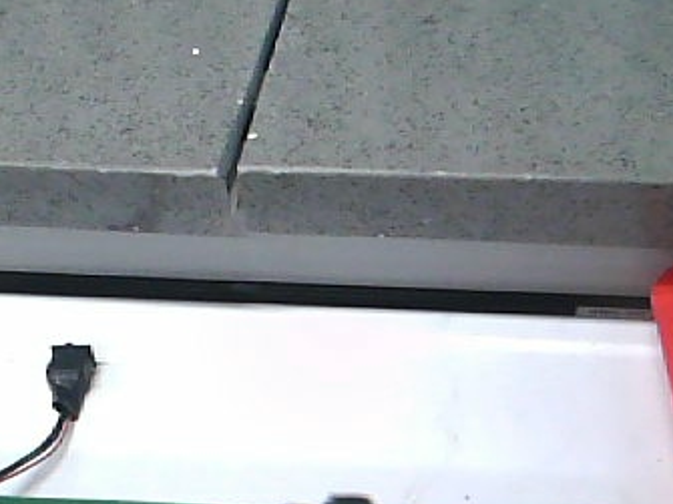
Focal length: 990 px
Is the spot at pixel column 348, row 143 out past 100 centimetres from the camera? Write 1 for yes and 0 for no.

0

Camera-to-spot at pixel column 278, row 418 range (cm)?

47.7 centimetres

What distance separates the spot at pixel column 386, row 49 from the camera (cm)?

55.1 centimetres

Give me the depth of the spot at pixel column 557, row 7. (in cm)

58.0 centimetres

